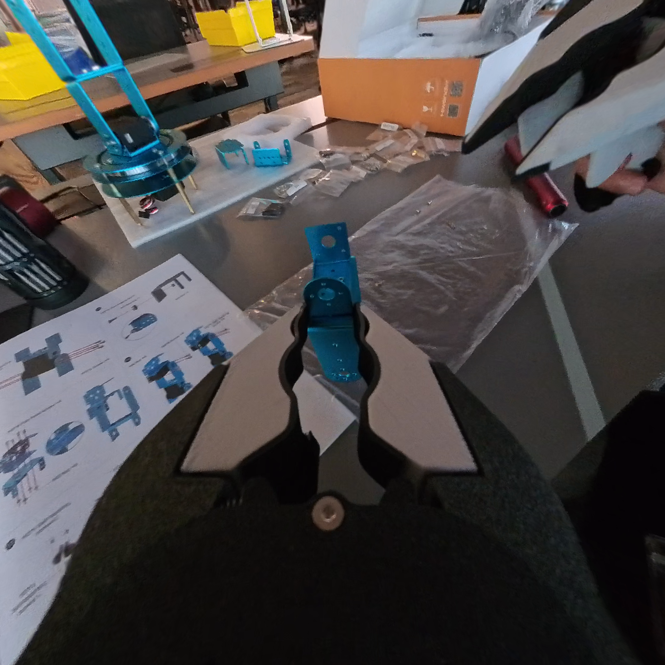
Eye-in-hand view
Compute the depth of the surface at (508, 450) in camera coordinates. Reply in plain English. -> 67 millimetres from the camera.
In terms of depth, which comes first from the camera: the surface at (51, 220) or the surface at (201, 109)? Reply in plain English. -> The surface at (51, 220) is the nearer one.
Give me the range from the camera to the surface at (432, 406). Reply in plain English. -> Roughly 78 millimetres from the viewpoint.
